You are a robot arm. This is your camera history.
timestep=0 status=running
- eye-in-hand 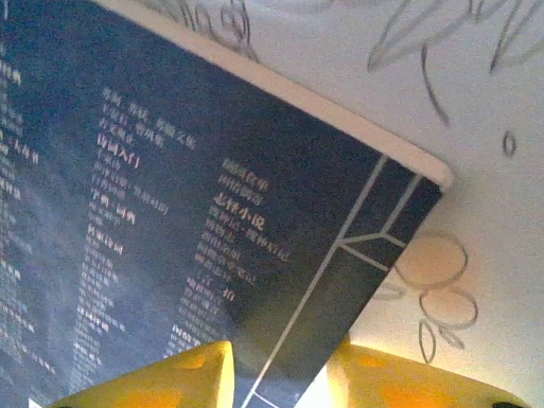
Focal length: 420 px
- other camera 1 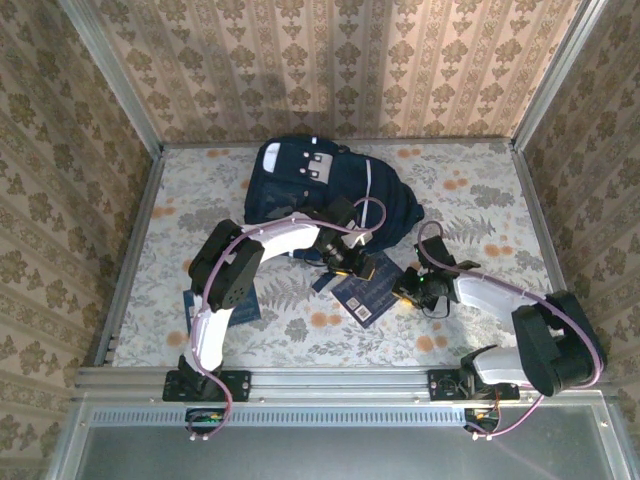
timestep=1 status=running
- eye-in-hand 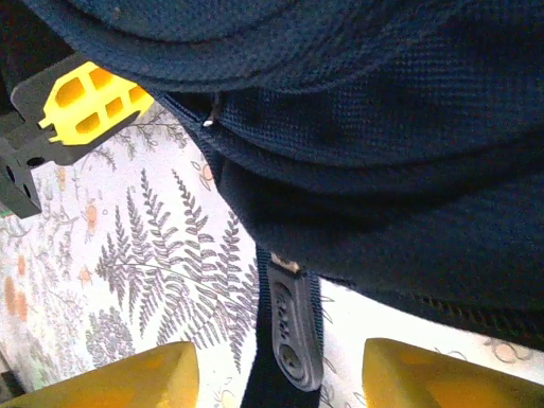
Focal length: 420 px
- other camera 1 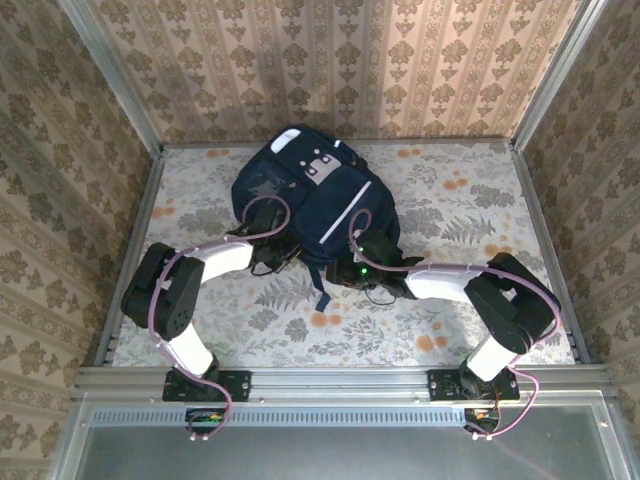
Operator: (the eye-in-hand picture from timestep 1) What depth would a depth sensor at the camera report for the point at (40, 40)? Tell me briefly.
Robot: 11.9 cm.
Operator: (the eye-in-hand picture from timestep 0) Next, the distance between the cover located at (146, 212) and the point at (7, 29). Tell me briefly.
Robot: Around 4.6 cm.
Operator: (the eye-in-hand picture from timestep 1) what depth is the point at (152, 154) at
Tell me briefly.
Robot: Roughly 21.4 cm.
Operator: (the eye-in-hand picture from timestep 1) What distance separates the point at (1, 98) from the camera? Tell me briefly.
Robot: Its depth is about 11.9 cm.
